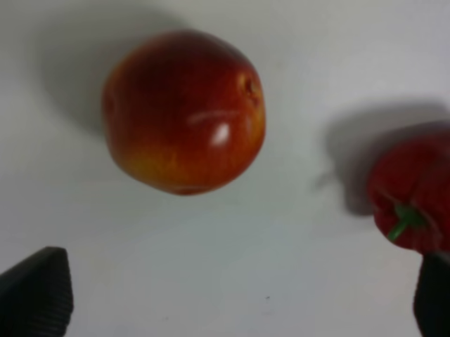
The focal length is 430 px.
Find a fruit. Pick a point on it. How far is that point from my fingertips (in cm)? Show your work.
Where the fingertips would meet: at (240, 274), depth ≈ 12.4 cm
Fruit: at (183, 101), depth ≈ 15.6 cm
Ahead = object depth - fingertip depth = 15.6 - 12.4 = 3.2 cm
Right of the fingertips ≈ -2.0 cm
Down from the fingertips ≈ -5.6 cm
Total distance = √(ahead² + right² + down²) = √(3.2² + (-2.0)² + (-5.6)²) = 6.8 cm
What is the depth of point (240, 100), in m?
0.158
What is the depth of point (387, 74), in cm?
25.2
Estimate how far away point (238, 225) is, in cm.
26.8
